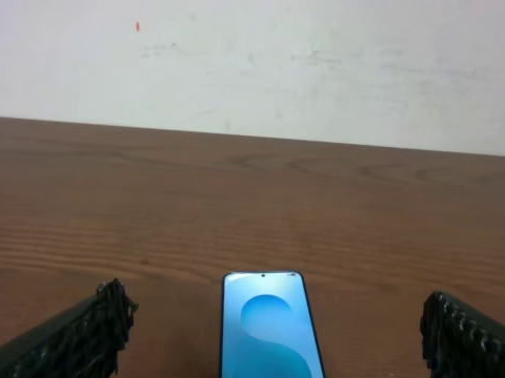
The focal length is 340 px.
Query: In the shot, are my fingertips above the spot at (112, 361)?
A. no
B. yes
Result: B. yes
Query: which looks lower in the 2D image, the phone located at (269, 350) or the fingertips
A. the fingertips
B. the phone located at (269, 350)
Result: B. the phone located at (269, 350)
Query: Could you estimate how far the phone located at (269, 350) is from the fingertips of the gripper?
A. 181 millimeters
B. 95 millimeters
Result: A. 181 millimeters
